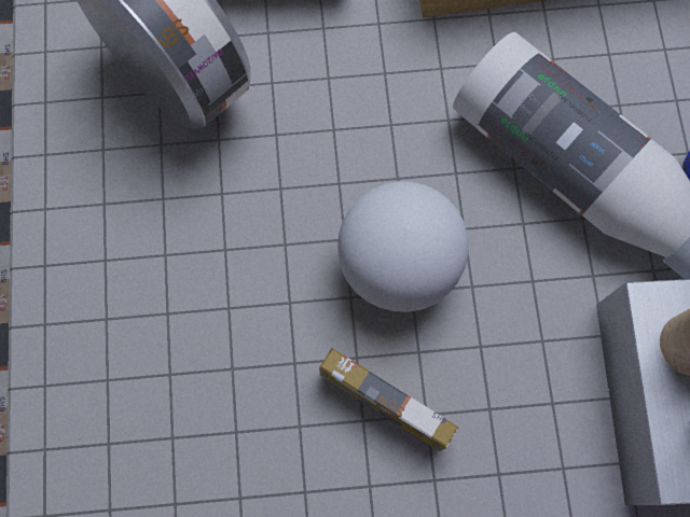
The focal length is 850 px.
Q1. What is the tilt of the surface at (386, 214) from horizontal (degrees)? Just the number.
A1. 22

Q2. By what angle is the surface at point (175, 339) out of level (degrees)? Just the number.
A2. 0

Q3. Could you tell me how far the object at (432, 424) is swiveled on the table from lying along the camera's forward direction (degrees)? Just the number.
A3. 61

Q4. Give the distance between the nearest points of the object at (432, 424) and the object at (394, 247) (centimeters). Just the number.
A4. 2.5

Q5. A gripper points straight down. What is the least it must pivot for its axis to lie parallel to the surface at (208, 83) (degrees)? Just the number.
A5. 21

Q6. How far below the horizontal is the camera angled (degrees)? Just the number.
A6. 74

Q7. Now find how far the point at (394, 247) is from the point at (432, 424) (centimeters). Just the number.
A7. 7.4

